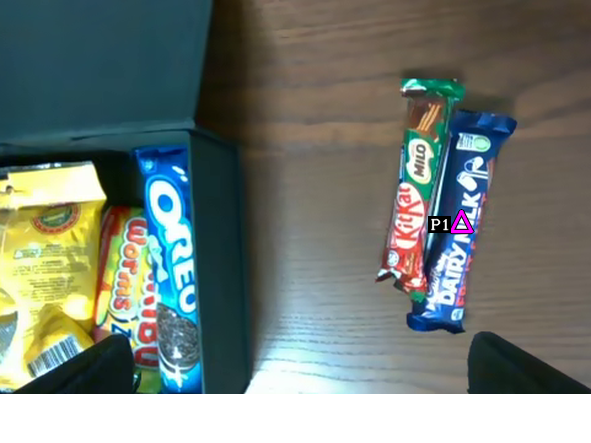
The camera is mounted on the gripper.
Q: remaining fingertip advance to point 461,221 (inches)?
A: 6.0
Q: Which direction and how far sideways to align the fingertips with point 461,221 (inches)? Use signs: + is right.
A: 4.0
